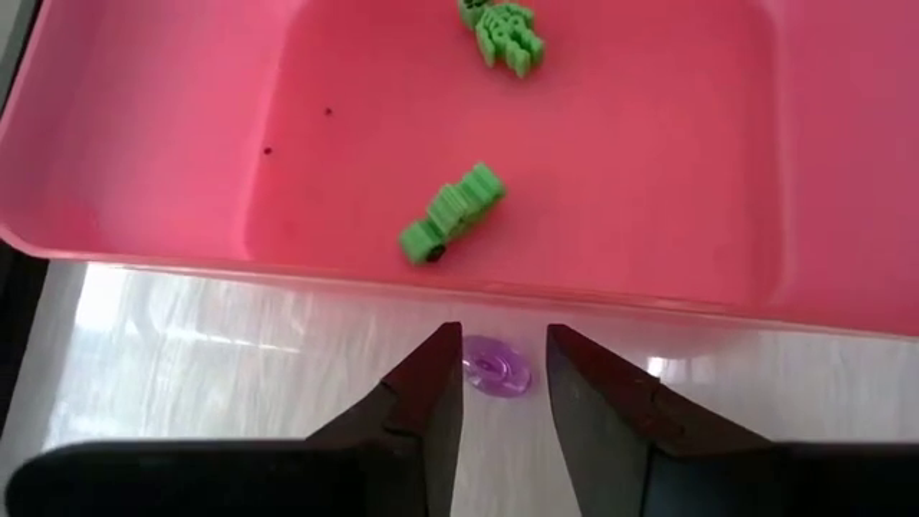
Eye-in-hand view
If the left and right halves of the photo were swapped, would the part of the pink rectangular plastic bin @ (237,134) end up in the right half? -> yes
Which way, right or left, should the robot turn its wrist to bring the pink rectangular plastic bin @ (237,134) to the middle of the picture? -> left
